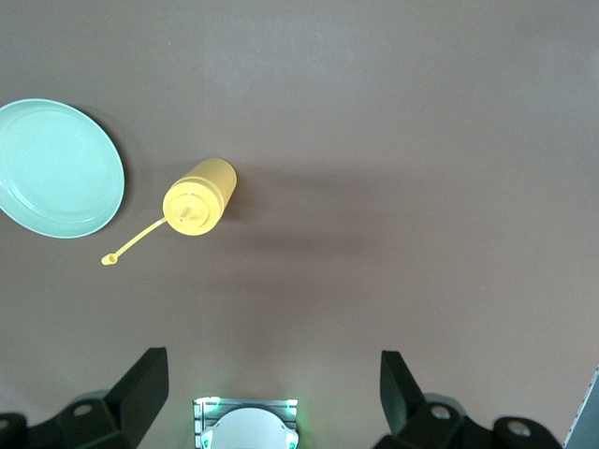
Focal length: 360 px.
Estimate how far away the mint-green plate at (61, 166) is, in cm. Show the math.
Physical size ≈ 19.6 cm
Opposite edges: (62, 104), (62, 238)
Size in pixels = 238 - 104 = 134 px
Depth = focal length · physical size / size in pixels = 360 · 19.6 / 134 = 52.7 cm
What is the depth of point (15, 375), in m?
0.649
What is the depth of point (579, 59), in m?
0.507
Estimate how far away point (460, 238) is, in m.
0.592
